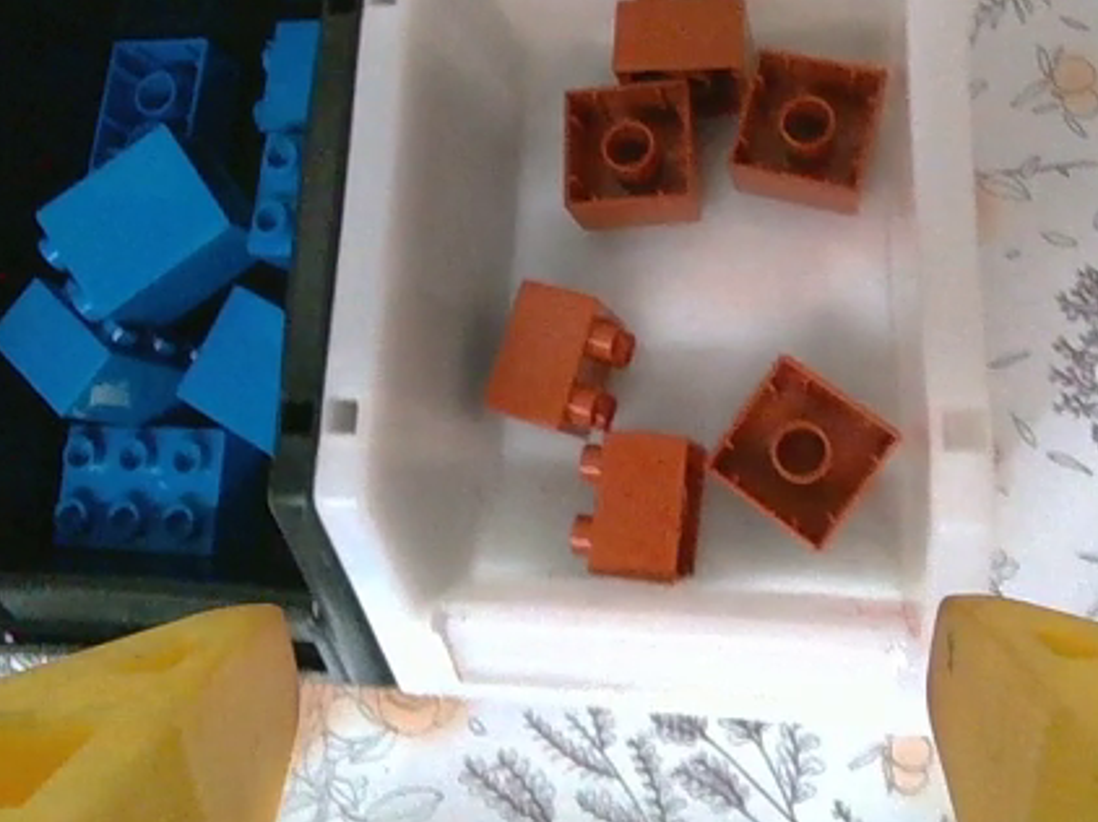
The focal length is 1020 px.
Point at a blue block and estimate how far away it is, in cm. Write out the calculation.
Position in the image: (144, 240)
Endpoints: (68, 294), (225, 179)
Size in the image = √((225 − 68)² + (294 − 179)²) = 195 px
Real size ≈ 4.7 cm
Distance from the camera = focal length × real size / size in the image = 1020 × 4.7 / 195 = 24.6 cm
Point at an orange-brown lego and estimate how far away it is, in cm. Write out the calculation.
Position in the image: (805, 448)
Endpoints: (745, 409), (862, 492)
Size in the image = √((862 − 745)² + (492 − 409)²) = 143 px
Real size ≈ 3.1 cm
Distance from the camera = focal length × real size / size in the image = 1020 × 3.1 / 143 = 22.1 cm
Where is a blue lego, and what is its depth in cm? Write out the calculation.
Position in the image: (110, 373)
Endpoints: (60, 416), (102, 329)
Size in the image = √((102 − 60)² + (416 − 329)²) = 97 px
Real size ≈ 2.2 cm
Distance from the camera = focal length × real size / size in the image = 1020 × 2.2 / 97 = 23.1 cm
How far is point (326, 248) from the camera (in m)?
0.20
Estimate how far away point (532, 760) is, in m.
0.25
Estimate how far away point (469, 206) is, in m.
0.24
